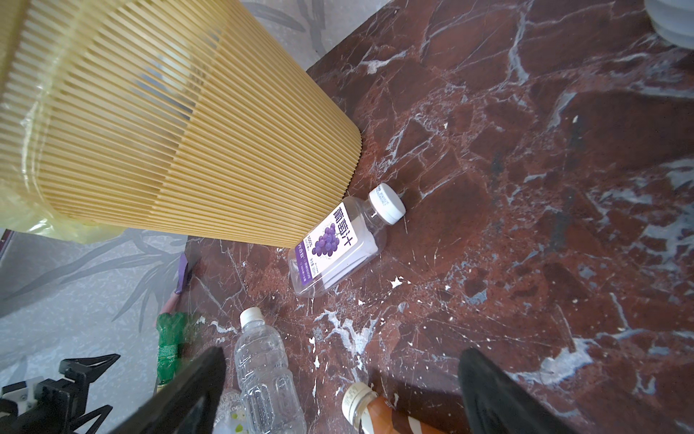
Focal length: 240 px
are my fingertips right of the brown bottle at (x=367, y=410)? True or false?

false

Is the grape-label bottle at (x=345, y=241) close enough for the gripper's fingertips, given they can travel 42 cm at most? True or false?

true

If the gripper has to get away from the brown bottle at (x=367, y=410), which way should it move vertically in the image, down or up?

up

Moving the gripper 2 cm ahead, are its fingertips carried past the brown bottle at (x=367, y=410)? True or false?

false

